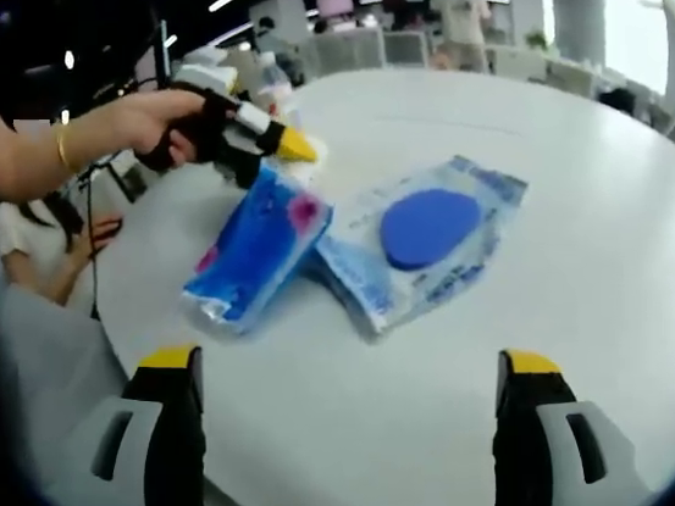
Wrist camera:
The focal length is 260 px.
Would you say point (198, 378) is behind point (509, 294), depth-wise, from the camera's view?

no

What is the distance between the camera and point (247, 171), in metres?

It's roughly 0.259 m from the lens.

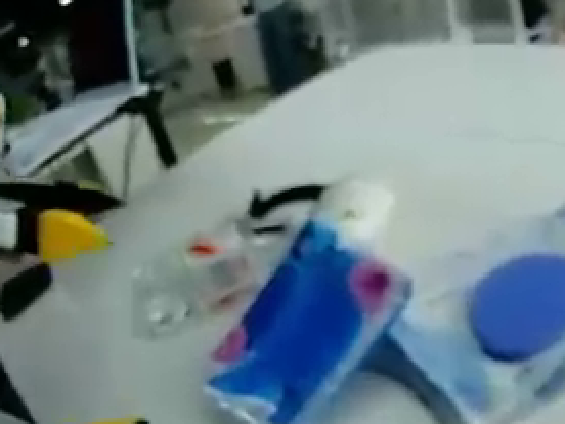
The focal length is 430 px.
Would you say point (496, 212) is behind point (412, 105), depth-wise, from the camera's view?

no

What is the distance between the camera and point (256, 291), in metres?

It's roughly 0.380 m from the lens.

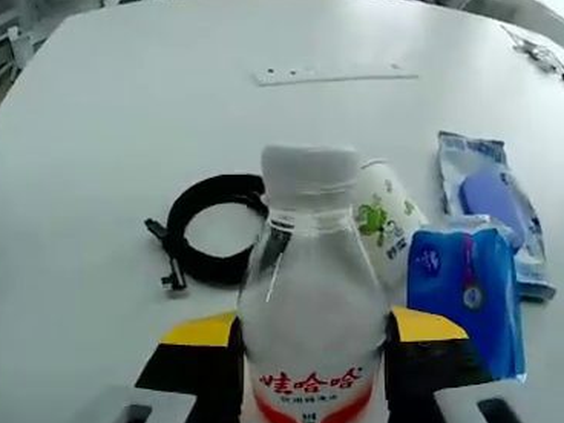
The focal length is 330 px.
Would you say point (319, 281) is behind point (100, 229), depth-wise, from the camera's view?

no

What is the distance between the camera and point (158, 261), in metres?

It's roughly 0.244 m from the lens.

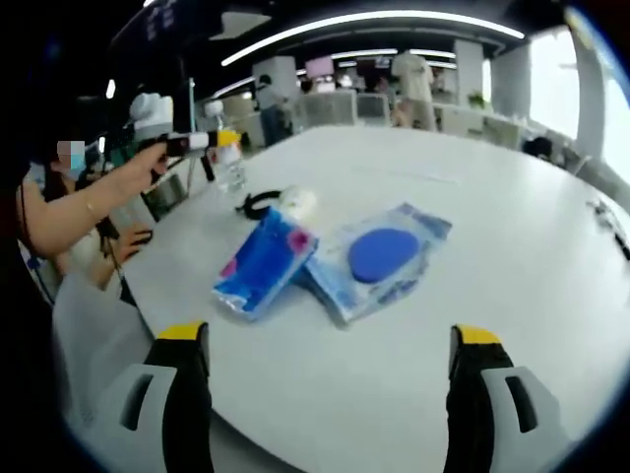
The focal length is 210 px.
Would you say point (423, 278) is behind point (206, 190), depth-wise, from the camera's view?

no

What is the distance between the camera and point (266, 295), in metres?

It's roughly 0.231 m from the lens.

